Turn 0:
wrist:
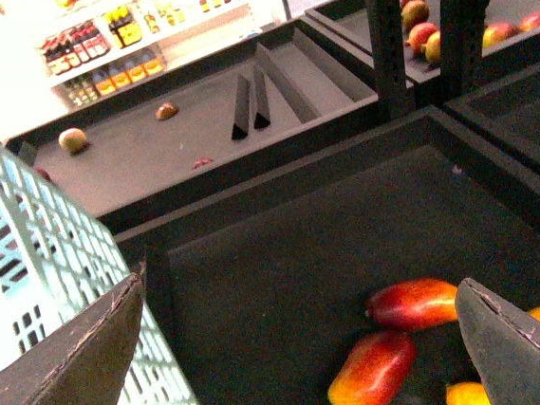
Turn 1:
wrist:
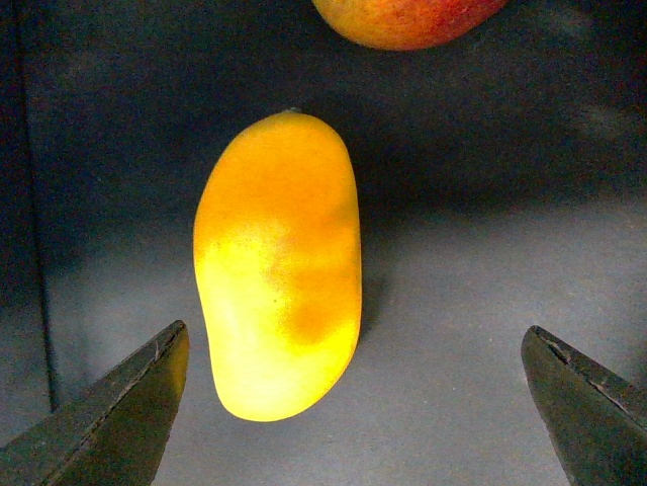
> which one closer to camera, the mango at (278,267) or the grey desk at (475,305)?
The mango is nearer the lens.
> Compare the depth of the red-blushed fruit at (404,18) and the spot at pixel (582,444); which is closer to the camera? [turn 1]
The spot at pixel (582,444) is closer to the camera.
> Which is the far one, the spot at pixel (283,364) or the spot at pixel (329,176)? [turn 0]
It would be the spot at pixel (329,176).
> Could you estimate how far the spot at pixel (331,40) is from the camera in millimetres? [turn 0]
That's 1074 mm.
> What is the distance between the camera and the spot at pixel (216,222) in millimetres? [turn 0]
About 761 mm.
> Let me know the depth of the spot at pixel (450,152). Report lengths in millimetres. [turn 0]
I'd say 703 mm.
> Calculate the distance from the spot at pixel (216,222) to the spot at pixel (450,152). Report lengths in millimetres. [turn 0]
Roughly 466 mm.
